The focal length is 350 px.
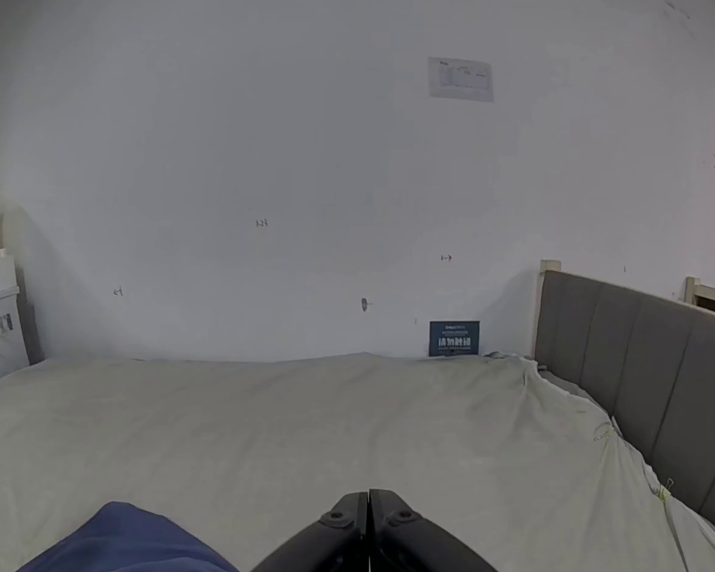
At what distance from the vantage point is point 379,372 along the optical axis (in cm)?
98.7

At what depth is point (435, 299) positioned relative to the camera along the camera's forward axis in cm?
115.1

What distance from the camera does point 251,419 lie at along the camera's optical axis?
2.335 feet

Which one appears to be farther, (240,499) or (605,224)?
(605,224)

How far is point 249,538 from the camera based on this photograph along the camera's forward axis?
376 millimetres

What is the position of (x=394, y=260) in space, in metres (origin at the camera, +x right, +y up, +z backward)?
(0.121, 0.085, -1.140)

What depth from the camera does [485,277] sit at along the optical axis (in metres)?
1.134

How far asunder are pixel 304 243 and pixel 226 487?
2.664 feet

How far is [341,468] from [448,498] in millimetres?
193

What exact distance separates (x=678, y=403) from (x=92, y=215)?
186.2 cm

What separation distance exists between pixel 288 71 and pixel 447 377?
1.132 meters

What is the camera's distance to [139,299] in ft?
3.898

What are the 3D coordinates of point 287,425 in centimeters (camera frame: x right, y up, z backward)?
(-15.4, -29.3, -68.8)

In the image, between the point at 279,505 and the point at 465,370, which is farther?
the point at 465,370

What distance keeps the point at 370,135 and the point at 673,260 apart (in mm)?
1344

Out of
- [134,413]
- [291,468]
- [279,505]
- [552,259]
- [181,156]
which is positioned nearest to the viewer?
[279,505]

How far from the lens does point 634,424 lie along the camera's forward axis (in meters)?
0.488

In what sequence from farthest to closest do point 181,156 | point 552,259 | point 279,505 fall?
point 181,156
point 552,259
point 279,505

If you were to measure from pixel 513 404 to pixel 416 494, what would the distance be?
1.218ft

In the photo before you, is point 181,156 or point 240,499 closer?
point 240,499

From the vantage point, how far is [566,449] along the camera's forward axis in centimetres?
51.2

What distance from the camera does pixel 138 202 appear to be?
1138 mm

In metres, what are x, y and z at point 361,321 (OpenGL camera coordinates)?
(0.012, -0.120, -1.168)
